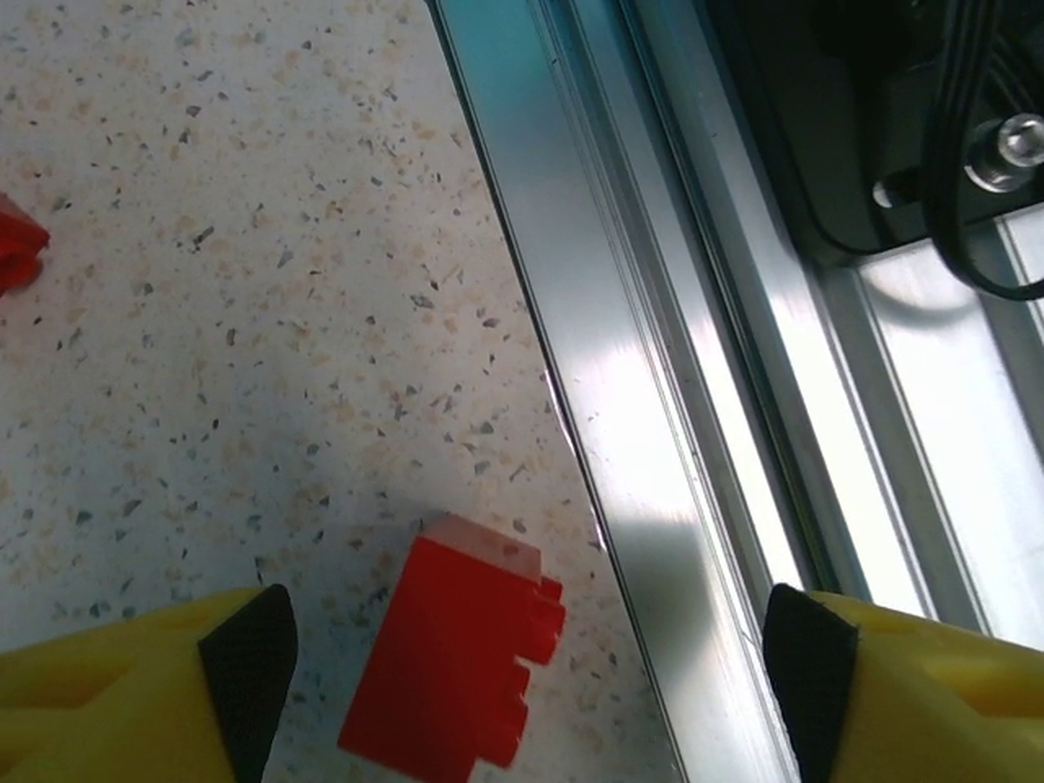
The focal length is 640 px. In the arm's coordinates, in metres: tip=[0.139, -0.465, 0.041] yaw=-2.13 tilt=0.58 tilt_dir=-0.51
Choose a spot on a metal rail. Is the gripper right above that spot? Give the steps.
Metal rail: pixel (653, 408)
Where the gripper would land: (530, 623)
Offset right in the image ≈ 0.024 m
Offset up in the image ≈ 0.034 m
Image right, in the arm's axes = (cos(yaw), sin(yaw)) = (cos(-2.13), sin(-2.13)) = (-0.531, -0.848)
Image up, in the arm's axes = (-sin(yaw), cos(yaw)) = (0.848, -0.531)
Move = offset right × image right + offset up × image up = 0.024 × (-0.531, -0.848) + 0.034 × (0.848, -0.531) = (0.016, -0.038) m
Target = tip + move = (0.139, -0.465) + (0.016, -0.038) = (0.155, -0.503) m
Length of the move = √(0.016² + (-0.038)²) = 0.041 m
Lined up (within 0.02 m)? 0.041 ≥ 0.02, so no
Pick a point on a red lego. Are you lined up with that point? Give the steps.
Red lego: pixel (454, 659)
Where the gripper would land: (530, 623)
Offset right in the image ≈ -0.010 m
Offset up in the image ≈ -0.005 m
Image right, in the arm's axes = (cos(yaw), sin(yaw)) = (cos(-2.13), sin(-2.13)) = (-0.531, -0.848)
Image up, in the arm's axes = (-sin(yaw), cos(yaw)) = (0.848, -0.531)
Move = offset right × image right + offset up × image up = -0.010 × (-0.531, -0.848) + (-0.005) × (0.848, -0.531) = (0.001, 0.011) m
Target = tip + move = (0.139, -0.465) + (0.001, 0.011) = (0.140, -0.454) m
Length of the move = √(0.001² + 0.011²) = 0.011 m
Lined up (within 0.02 m)? 0.011 < 0.02, so yes
